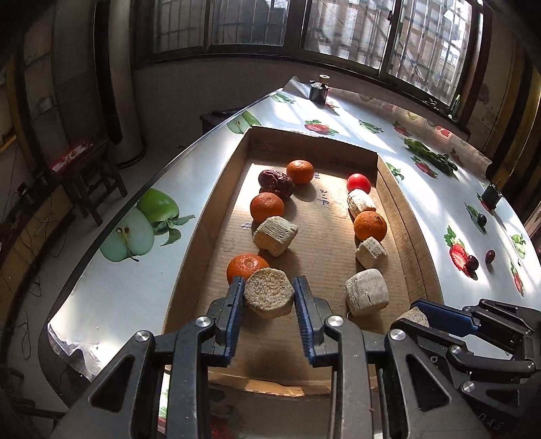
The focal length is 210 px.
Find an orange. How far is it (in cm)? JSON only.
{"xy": [245, 267], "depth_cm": 14.2}
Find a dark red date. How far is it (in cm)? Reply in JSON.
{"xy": [276, 182], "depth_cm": 21.3}
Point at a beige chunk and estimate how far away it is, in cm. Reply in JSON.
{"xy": [269, 293], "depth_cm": 10.7}
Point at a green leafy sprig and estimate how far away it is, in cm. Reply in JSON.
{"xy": [429, 155], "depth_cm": 40.6}
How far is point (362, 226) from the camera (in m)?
0.187
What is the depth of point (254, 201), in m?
0.189
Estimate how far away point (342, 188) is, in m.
0.257
